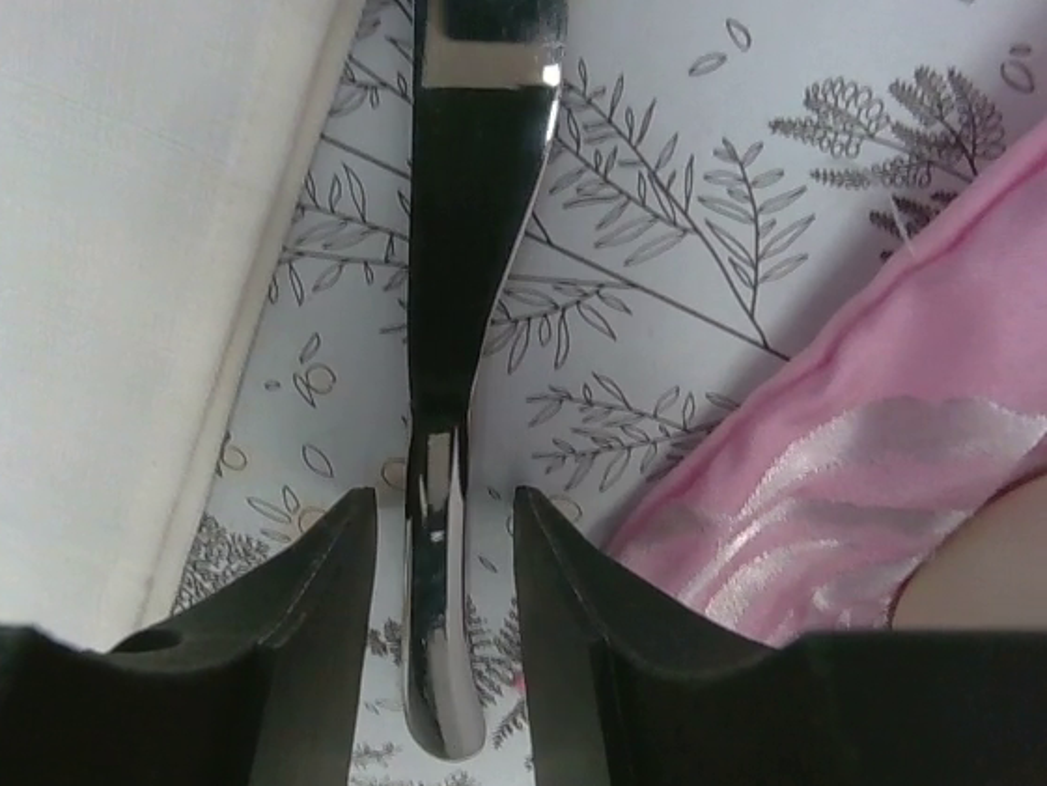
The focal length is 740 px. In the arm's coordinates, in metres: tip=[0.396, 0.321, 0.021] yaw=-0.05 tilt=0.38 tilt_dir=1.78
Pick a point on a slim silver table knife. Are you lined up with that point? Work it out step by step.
Slim silver table knife: pixel (489, 6)
Going straight down, the gripper lands at: (443, 502)
Error right in the image ≈ 0.008 m
Error up in the image ≈ 0.088 m
Image right, in the arm's axes = (cos(yaw), sin(yaw)) = (cos(-0.05), sin(-0.05)) = (0.999, -0.050)
Image up, in the arm's axes = (-sin(yaw), cos(yaw)) = (0.050, 0.999)
Move = error right × image right + error up × image up = 0.008 × (0.999, -0.050) + 0.088 × (0.050, 0.999) = (0.012, 0.088) m
Target = tip + move = (0.396, 0.321) + (0.012, 0.088) = (0.408, 0.409) m
Length of the move = √(0.012² + 0.088²) = 0.089 m
Lined up (within 0.02 m)? 0.089 ≥ 0.02, so no
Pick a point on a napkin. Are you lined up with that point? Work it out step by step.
Napkin: pixel (86, 127)
Going straight down, the gripper lands at: (443, 502)
Error right in the image ≈ -0.059 m
Error up in the image ≈ 0.071 m
Image right, in the arm's axes = (cos(yaw), sin(yaw)) = (cos(-0.05), sin(-0.05)) = (0.999, -0.050)
Image up, in the arm's axes = (-sin(yaw), cos(yaw)) = (0.050, 0.999)
Move = error right × image right + error up × image up = -0.059 × (0.999, -0.050) + 0.071 × (0.050, 0.999) = (-0.055, 0.074) m
Target = tip + move = (0.396, 0.321) + (-0.055, 0.074) = (0.341, 0.395) m
Length of the move = √((-0.055)² + 0.074²) = 0.092 m
Lined up (within 0.02 m)? 0.092 ≥ 0.02, so no
